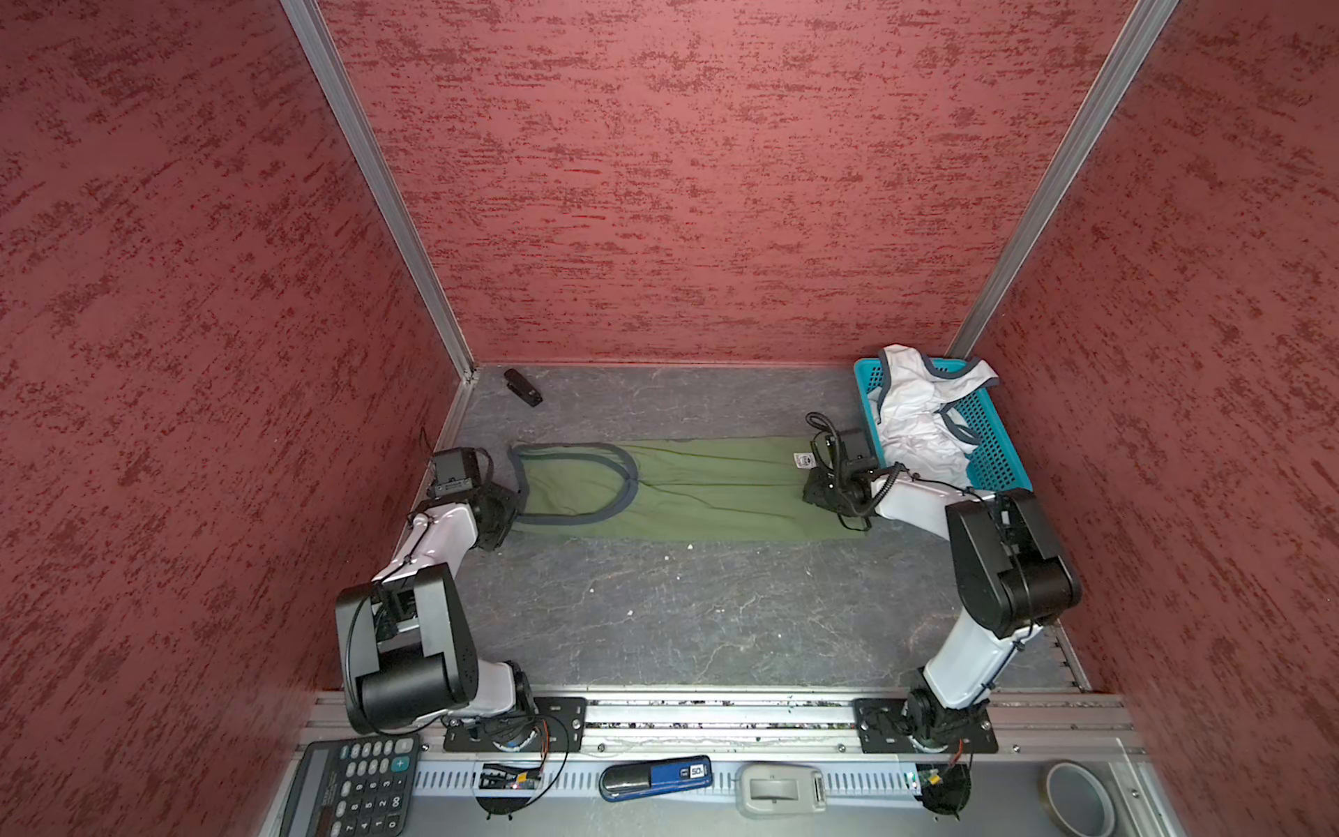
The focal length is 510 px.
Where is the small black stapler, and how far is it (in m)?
(515, 380), 1.171 m
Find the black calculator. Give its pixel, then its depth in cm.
(342, 782), 68.4 cm
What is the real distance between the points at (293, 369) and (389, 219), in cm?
37.6
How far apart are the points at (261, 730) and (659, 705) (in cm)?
53.6
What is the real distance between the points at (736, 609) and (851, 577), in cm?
22.0
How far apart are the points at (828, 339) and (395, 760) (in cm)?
112.3
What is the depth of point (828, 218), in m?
0.969
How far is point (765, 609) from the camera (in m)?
0.871
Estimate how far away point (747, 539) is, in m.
0.953
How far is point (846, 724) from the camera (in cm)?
76.7
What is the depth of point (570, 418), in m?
1.142
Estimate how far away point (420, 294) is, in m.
1.074
